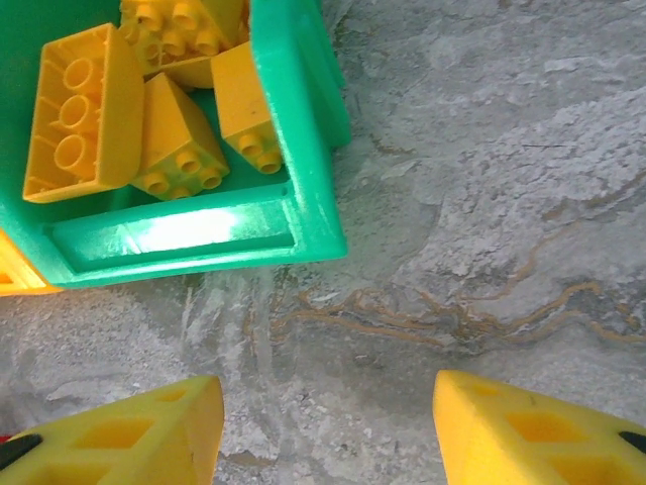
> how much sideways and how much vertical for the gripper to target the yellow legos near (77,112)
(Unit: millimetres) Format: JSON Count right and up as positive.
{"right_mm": -90, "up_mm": 54}
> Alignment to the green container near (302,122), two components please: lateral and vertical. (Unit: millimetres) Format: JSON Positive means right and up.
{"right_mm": -7, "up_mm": 57}
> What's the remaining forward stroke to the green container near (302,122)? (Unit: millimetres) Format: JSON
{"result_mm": 36}
